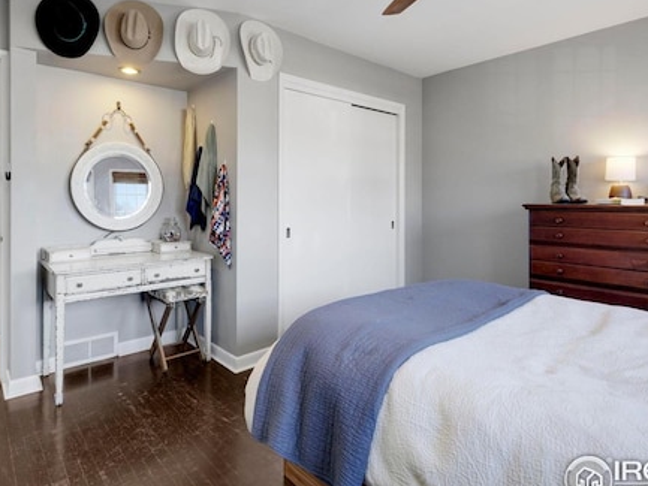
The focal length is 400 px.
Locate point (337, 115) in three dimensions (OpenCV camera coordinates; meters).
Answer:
(0.10, -1.15, 3.54)

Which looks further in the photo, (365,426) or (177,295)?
(177,295)

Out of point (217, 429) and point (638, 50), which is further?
point (638, 50)

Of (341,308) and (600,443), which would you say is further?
(341,308)

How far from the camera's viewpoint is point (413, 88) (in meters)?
4.36

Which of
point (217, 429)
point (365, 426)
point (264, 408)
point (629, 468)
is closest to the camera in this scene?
point (629, 468)

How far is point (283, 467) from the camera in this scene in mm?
1857

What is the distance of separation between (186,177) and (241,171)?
61 cm

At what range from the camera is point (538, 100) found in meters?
3.70

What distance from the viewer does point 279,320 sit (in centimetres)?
318

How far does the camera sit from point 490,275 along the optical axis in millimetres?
4105

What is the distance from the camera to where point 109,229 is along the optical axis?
2.85m

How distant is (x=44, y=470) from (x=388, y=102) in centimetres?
385

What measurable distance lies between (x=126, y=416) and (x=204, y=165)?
70.1 inches

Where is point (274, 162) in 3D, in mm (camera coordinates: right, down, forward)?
(-399, -634, 3025)

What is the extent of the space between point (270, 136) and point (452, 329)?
2014mm

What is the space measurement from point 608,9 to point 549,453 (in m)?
3.24

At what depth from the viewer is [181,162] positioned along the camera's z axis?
3197 millimetres

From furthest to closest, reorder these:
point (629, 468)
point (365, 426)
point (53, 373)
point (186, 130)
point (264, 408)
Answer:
point (186, 130)
point (53, 373)
point (264, 408)
point (365, 426)
point (629, 468)

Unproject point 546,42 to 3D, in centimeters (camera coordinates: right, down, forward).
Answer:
(184, -171, 354)

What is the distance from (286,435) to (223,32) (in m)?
2.53

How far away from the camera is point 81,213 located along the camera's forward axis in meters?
2.69

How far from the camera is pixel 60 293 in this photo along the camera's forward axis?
2.21 metres
